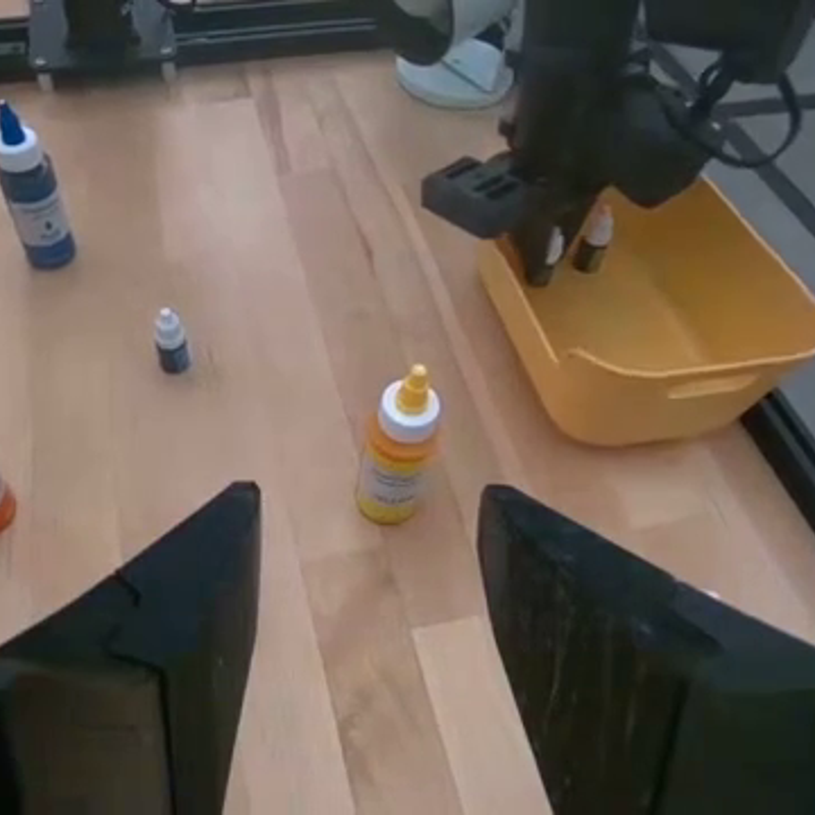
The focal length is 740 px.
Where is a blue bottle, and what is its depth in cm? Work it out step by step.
Location: (21, 161)
Opposite edges: (1, 100), (57, 268)
Size in the image = sqrt((57 - 1)^2 + (268 - 100)^2) = 177 px
Actual size ≈ 11.4 cm
Distance from the camera = focal length * actual size / size in the image = 740 * 11.4 / 177 = 47.7 cm
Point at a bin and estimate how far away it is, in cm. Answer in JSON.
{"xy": [659, 340], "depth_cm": 48.3}
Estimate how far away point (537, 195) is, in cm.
41.7
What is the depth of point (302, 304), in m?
0.501
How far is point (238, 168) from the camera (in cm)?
58.2
